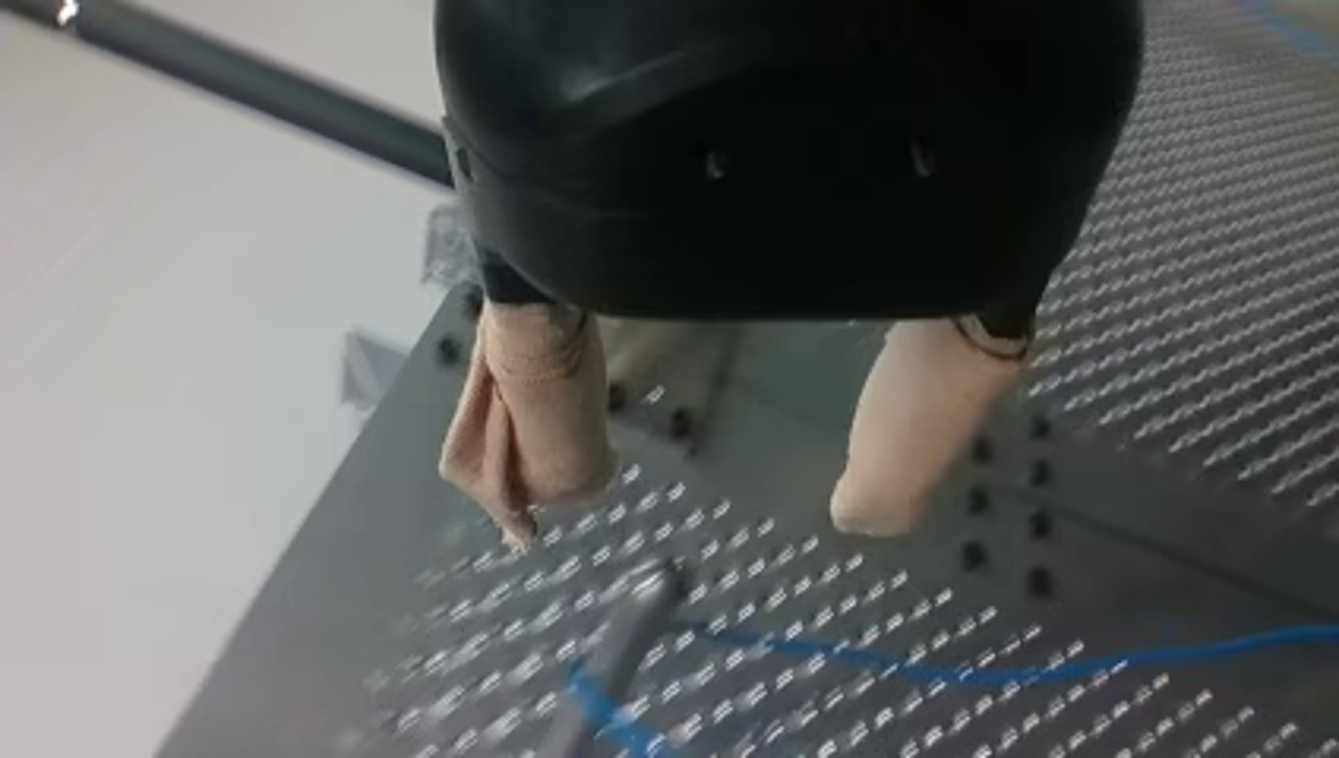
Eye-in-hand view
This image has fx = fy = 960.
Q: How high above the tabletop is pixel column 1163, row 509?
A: 0 mm.
